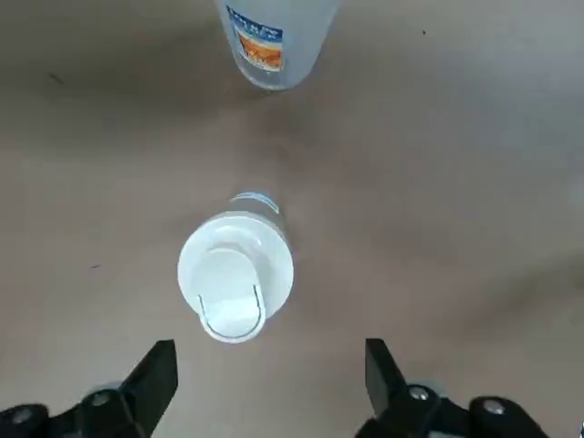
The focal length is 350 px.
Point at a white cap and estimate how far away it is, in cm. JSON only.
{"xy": [235, 266], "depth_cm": 14.9}
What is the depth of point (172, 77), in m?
0.38
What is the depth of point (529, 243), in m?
0.43
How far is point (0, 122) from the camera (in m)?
0.37
